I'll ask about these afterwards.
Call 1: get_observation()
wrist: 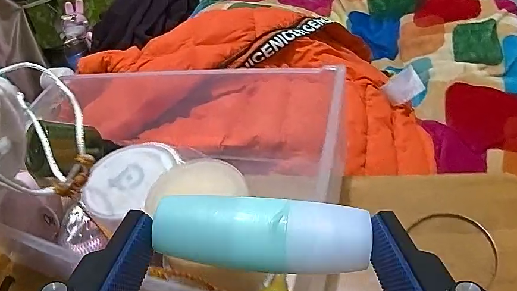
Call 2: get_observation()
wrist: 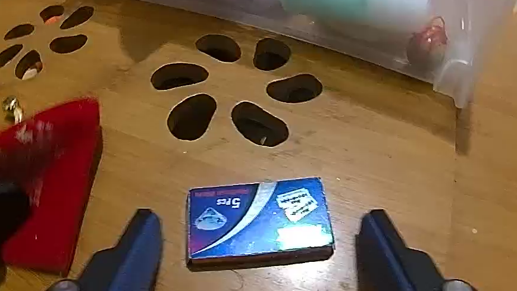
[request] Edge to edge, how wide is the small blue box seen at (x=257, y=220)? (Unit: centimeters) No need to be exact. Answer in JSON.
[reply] {"result_cm": 3}
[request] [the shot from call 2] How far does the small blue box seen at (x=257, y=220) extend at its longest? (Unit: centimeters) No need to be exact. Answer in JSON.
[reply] {"result_cm": 5}
